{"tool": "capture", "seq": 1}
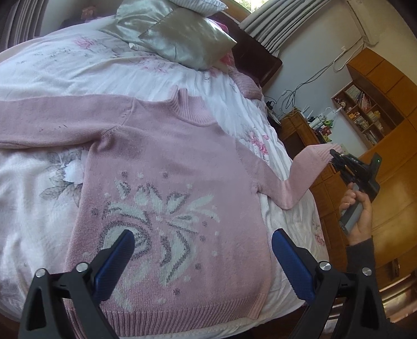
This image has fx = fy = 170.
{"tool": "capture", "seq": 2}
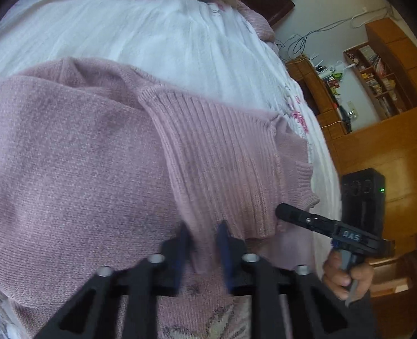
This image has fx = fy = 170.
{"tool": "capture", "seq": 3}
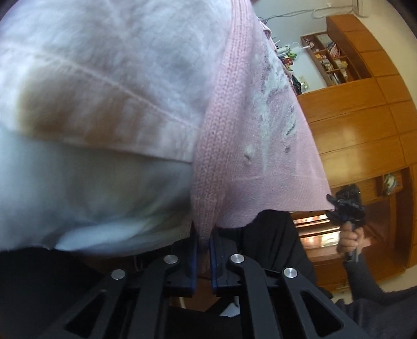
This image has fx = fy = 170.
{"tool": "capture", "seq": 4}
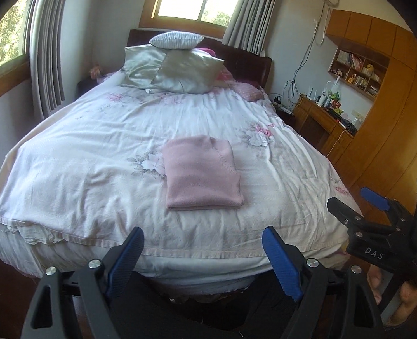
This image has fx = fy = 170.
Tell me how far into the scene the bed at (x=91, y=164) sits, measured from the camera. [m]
0.426
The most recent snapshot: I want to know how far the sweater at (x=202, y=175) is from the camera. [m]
0.487
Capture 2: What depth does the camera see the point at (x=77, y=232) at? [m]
0.077
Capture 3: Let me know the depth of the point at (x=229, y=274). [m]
0.068
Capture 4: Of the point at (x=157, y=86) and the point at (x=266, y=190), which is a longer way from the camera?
point at (x=157, y=86)
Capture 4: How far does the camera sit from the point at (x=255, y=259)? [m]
0.441
